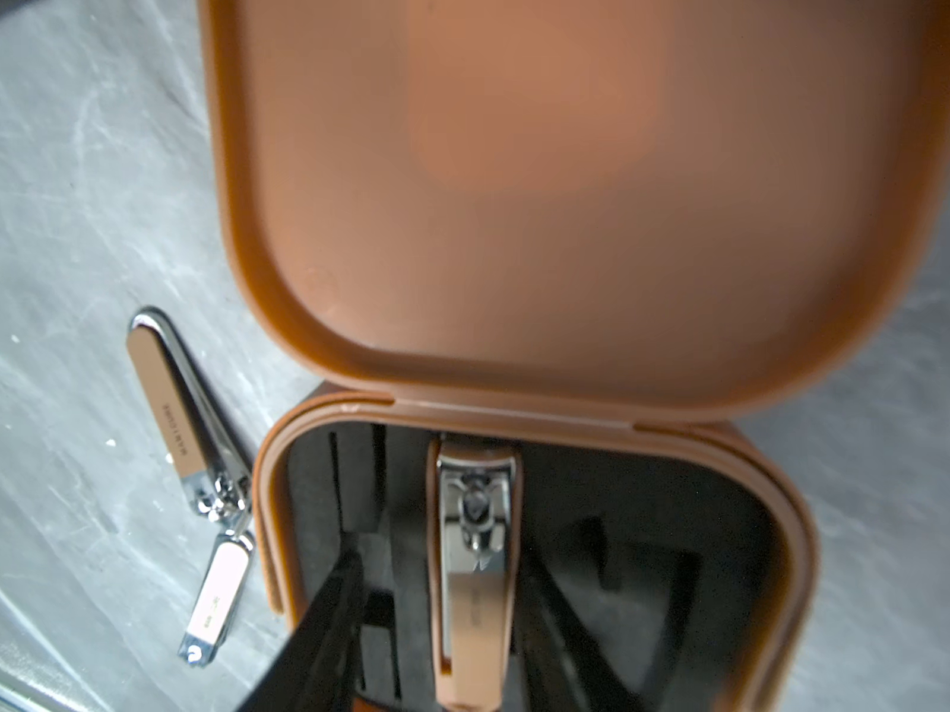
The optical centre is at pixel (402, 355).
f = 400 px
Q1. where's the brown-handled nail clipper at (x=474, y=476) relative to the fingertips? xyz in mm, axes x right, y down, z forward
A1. (10, -28, -17)

